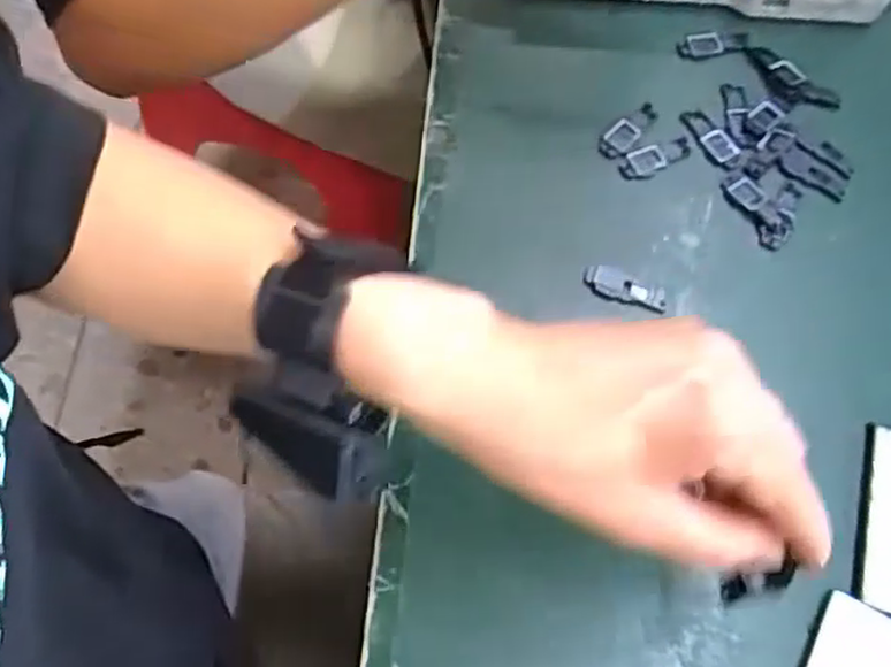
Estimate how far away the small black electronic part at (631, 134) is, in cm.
42.8
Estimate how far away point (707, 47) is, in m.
0.45
